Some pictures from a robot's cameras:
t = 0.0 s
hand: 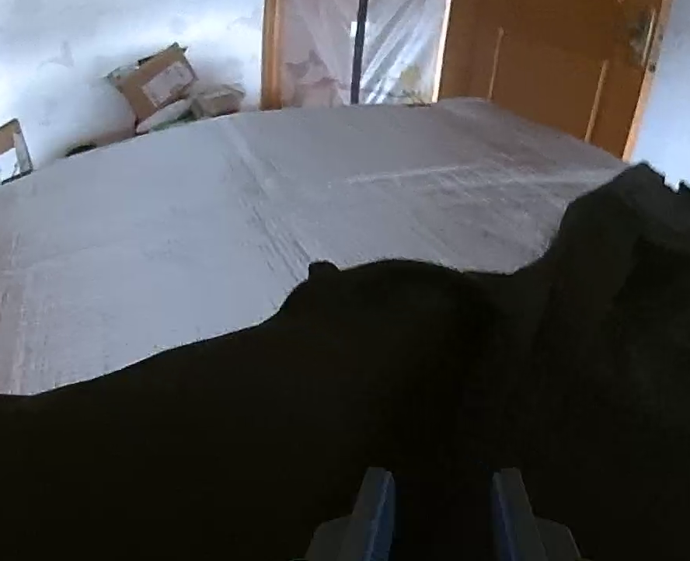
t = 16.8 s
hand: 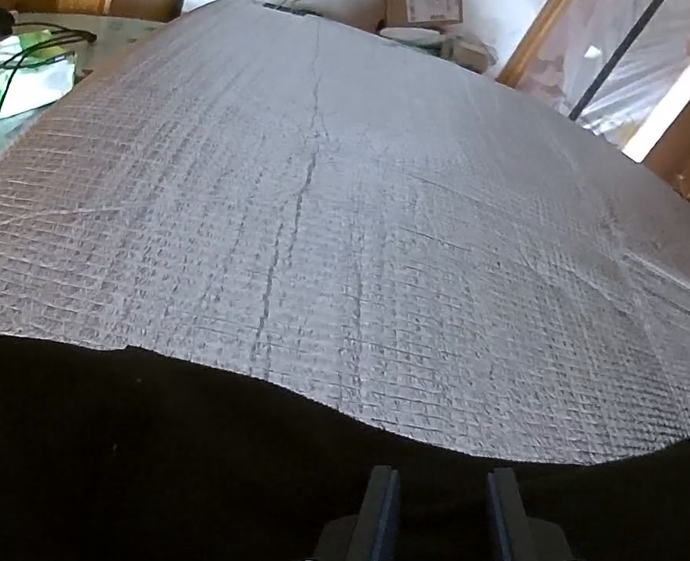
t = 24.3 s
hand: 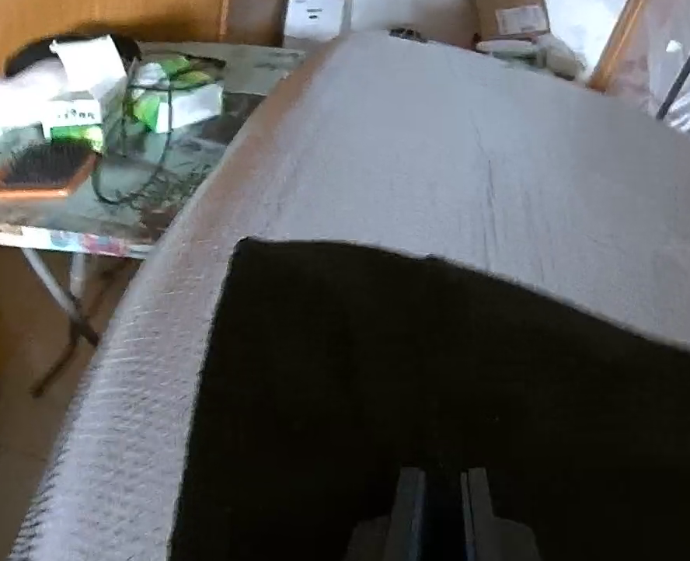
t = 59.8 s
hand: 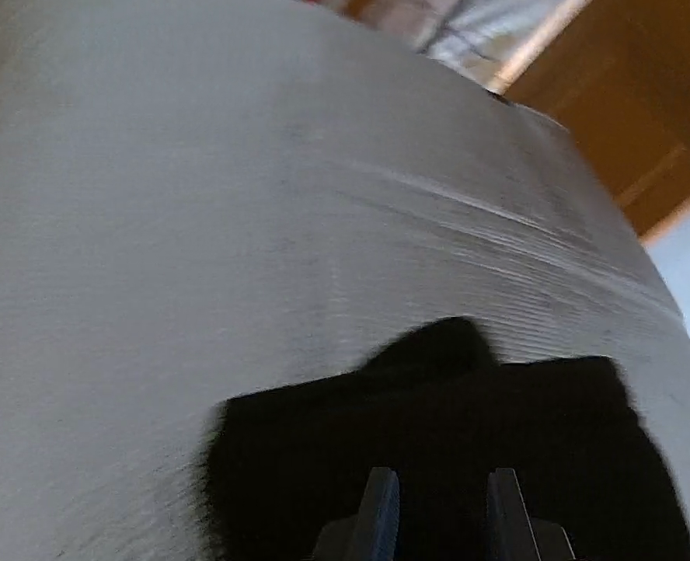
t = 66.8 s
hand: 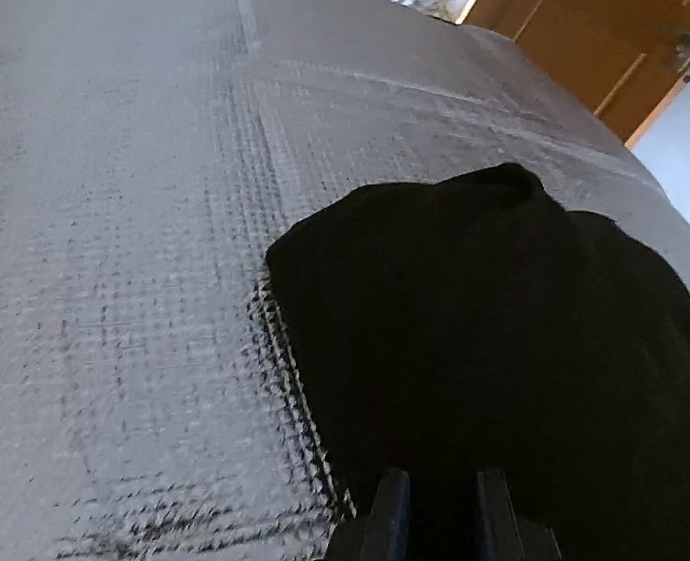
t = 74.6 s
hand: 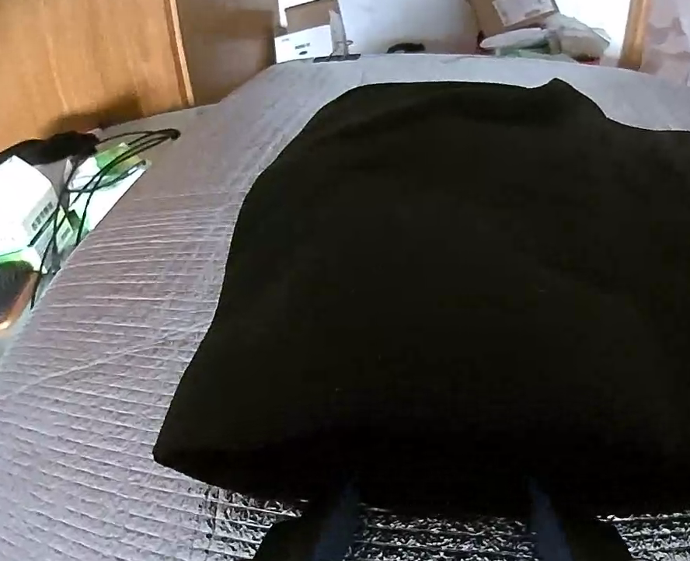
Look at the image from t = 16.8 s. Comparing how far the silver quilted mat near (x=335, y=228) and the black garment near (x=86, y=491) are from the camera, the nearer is the black garment.
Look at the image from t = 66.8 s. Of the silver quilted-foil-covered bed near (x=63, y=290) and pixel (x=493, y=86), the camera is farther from pixel (x=493, y=86).
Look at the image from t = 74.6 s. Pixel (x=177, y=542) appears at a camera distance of 12.2 centimetres.
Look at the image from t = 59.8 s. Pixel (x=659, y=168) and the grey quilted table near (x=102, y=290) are 139.9 centimetres apart.
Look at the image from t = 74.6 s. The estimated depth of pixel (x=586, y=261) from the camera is 12.0 centimetres.
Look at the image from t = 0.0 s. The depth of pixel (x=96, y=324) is 26.2 centimetres.
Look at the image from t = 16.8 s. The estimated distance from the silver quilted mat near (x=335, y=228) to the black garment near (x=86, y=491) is 14.7 centimetres.
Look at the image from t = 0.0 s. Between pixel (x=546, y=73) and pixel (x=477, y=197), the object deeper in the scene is pixel (x=546, y=73).
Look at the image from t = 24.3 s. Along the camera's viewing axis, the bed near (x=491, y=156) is 33.2 centimetres out.
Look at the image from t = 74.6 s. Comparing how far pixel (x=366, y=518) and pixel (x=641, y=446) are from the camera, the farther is pixel (x=366, y=518).
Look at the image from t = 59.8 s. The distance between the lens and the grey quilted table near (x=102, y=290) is 19.4 centimetres.
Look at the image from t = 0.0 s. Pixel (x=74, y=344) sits 24.6 centimetres from the camera.
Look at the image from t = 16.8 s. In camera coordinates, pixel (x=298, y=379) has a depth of 14.8 centimetres.
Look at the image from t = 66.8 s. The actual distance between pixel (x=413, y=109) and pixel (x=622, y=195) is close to 23.5 centimetres.
